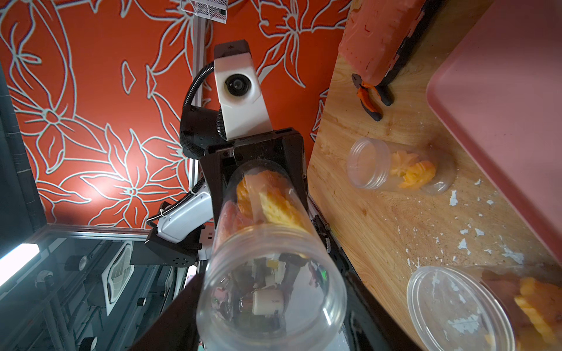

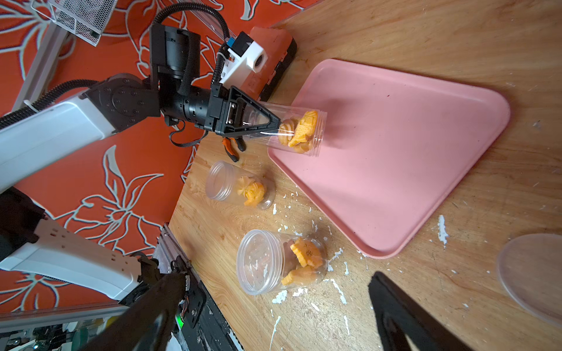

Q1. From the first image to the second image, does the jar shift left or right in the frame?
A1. Left.

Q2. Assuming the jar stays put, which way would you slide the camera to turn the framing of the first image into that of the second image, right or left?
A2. Right.

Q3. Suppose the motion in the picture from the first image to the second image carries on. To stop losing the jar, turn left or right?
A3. Left.

